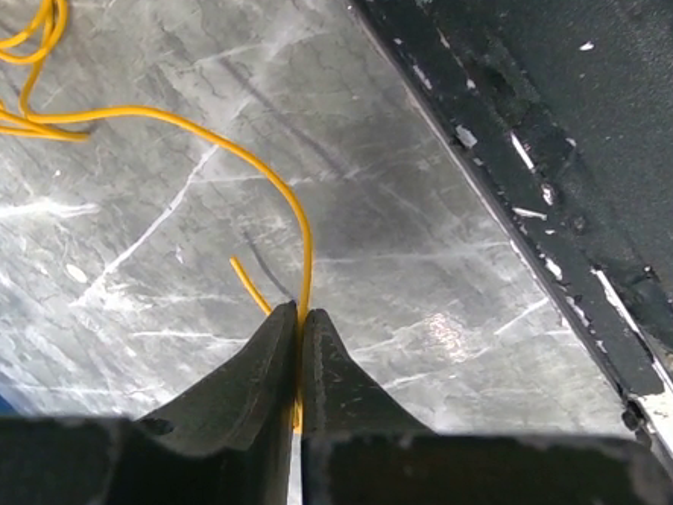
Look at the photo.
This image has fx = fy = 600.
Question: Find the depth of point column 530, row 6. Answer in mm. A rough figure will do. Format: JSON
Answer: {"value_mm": 115}

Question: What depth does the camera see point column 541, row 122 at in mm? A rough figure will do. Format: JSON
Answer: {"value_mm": 126}

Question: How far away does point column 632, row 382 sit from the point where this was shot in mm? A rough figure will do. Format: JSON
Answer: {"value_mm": 151}

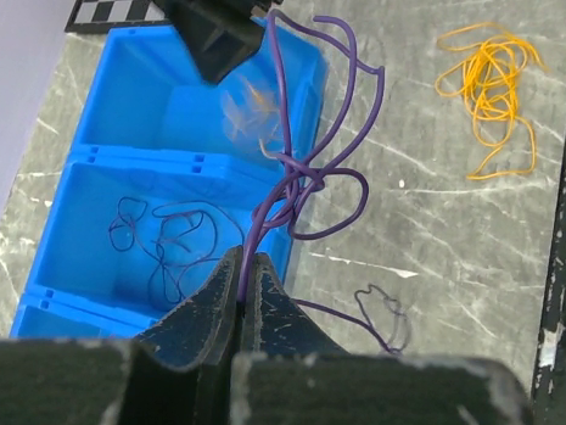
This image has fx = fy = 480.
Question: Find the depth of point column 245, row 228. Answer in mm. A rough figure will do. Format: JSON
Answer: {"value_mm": 520}

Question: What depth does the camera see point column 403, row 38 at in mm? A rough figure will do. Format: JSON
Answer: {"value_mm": 509}

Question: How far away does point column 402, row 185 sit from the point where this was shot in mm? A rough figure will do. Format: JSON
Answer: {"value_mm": 468}

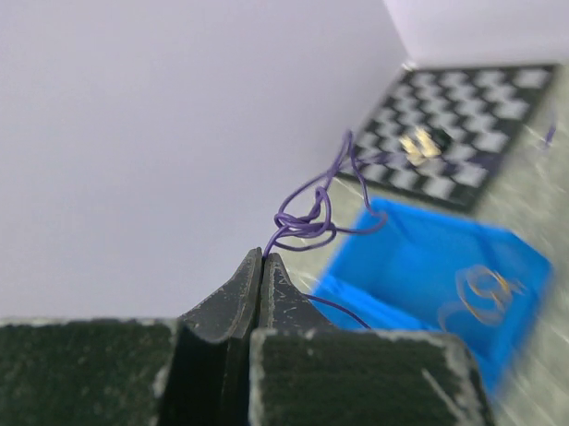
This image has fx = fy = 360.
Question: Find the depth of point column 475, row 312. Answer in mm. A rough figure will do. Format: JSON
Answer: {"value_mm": 485}

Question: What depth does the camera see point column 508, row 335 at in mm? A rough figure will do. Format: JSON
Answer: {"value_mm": 404}

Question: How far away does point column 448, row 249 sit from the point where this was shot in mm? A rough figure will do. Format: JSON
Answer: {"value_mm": 535}

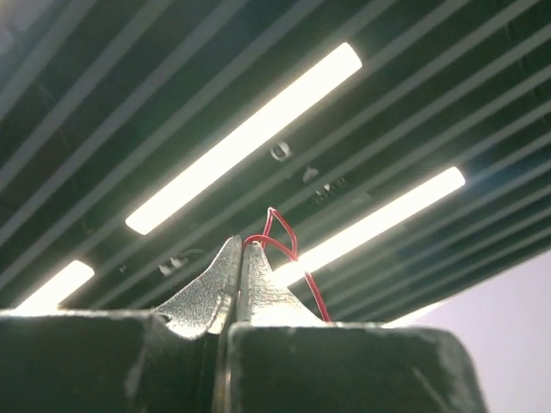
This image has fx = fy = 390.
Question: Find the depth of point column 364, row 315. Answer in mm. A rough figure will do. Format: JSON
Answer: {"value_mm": 2200}

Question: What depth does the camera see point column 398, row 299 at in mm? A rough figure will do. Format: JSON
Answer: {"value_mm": 2121}

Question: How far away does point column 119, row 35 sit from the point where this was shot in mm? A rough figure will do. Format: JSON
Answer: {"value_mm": 1172}

